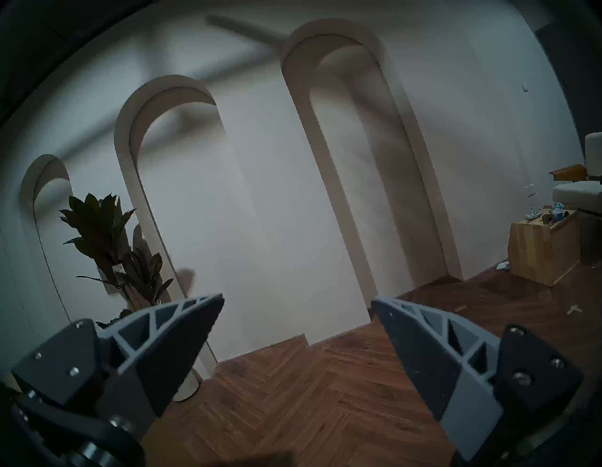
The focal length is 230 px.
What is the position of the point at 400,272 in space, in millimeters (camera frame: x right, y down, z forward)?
(819, 309, 1790)

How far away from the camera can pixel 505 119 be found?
1.535 m

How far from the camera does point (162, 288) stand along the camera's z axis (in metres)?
1.489

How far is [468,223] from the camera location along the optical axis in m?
1.585

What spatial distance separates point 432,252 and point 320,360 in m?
1.210

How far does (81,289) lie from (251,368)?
64.16 inches

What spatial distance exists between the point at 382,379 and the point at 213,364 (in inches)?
52.07

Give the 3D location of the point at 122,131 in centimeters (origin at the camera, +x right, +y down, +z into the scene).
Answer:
(-131.5, -76.6, 151.0)

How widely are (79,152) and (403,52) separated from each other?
2531mm

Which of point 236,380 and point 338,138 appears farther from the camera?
point 338,138

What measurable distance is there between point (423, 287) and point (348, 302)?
684mm

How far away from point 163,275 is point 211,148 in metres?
0.995

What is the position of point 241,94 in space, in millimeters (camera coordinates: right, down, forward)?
(-379, -929, 1450)

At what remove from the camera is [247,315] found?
5.829 ft

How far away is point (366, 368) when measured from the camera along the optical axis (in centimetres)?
119.7

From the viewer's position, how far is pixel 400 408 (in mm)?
869

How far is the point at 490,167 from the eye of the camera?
155.8 cm

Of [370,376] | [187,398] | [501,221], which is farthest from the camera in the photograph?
[501,221]

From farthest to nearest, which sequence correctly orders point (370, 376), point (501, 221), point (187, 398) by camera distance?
point (501, 221), point (187, 398), point (370, 376)

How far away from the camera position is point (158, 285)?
1.519m

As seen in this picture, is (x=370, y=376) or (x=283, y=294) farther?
(x=283, y=294)

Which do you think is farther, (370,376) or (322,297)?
(322,297)

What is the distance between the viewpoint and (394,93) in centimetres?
162.0
